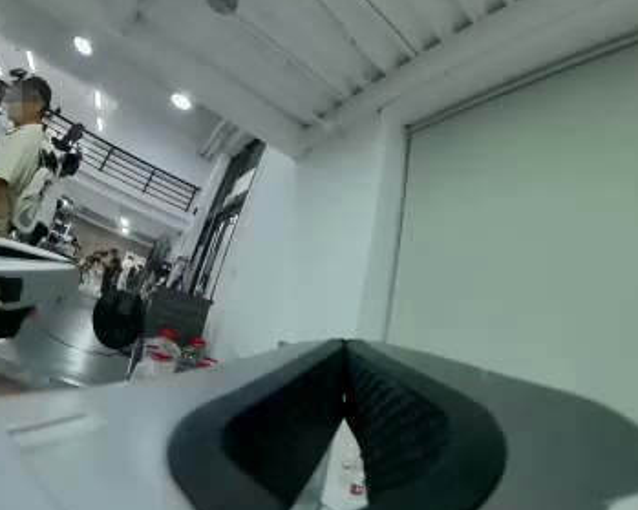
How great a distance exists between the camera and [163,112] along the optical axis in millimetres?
5529

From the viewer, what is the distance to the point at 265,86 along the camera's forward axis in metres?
2.033

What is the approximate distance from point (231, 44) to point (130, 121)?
18.578 ft

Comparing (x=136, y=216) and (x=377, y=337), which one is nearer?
(x=377, y=337)

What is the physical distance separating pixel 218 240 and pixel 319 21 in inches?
155.41

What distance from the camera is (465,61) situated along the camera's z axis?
1.190 m

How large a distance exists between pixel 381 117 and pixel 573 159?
1.225 m

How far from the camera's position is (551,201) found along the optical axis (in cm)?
90.4

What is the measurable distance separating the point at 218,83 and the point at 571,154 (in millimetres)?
2450

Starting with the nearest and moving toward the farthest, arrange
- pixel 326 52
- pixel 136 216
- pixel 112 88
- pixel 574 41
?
pixel 574 41, pixel 326 52, pixel 112 88, pixel 136 216

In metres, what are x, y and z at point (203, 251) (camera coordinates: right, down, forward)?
(-2.279, -0.031, 5.356)

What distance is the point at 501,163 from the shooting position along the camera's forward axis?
3.678 ft

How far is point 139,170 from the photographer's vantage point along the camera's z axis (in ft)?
18.924

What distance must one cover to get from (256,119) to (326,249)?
1.365 metres

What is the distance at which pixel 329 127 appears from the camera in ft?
6.544

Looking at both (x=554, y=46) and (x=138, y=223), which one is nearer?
(x=554, y=46)

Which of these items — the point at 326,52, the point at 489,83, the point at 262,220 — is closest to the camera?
the point at 489,83

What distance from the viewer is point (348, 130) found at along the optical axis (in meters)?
2.029

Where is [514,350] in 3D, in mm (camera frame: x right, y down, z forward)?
(729, 389, 904)

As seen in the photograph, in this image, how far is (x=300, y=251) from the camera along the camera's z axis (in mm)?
1979

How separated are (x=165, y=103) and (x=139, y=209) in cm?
250.0

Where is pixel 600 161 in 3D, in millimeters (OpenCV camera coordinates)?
(1125, -328, 743)

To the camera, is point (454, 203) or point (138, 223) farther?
point (138, 223)
